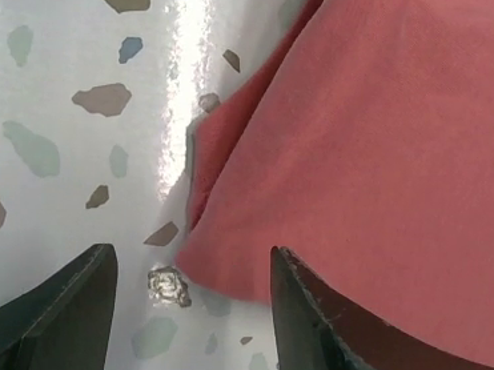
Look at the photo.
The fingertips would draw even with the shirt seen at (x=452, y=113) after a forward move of 3 inches.
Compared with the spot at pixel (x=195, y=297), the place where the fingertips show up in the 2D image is higher.
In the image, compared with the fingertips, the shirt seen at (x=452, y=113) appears higher.
